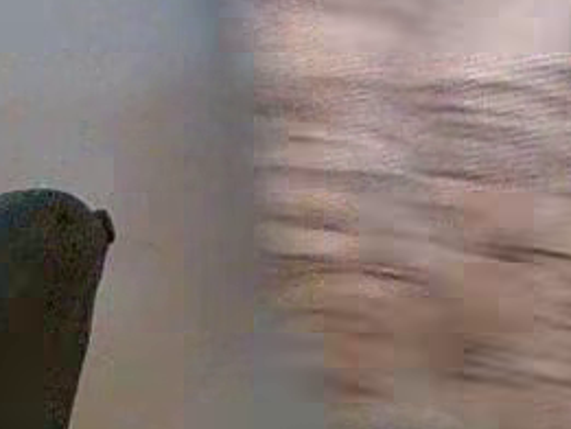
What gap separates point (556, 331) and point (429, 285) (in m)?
0.030

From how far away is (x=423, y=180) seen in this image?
18.8 centimetres

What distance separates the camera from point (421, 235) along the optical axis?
0.640ft

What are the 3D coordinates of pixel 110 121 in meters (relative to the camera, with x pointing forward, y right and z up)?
(0.427, -0.084, 0.045)

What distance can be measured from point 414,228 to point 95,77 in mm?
253

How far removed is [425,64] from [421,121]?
0.040ft

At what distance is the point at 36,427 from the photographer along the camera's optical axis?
0.085m

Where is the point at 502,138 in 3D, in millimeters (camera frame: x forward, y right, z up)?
(180, 44, 15)

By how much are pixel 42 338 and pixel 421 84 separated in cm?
11.2

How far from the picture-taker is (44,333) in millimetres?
87

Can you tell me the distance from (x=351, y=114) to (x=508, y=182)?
0.036 metres

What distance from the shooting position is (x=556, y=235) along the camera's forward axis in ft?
0.612

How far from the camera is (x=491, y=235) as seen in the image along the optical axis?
190 mm

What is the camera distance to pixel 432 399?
21.9 centimetres

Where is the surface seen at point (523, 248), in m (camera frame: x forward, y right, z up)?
(0.190, 0.051, -0.007)

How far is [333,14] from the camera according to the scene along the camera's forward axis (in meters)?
0.178

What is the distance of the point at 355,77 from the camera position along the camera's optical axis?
18.3 centimetres
